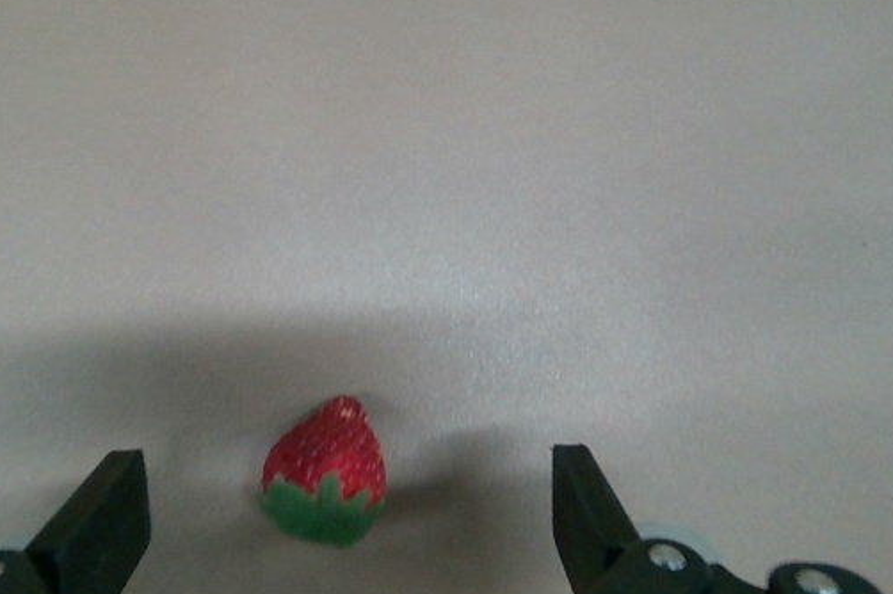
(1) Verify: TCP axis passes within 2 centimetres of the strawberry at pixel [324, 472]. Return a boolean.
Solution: true
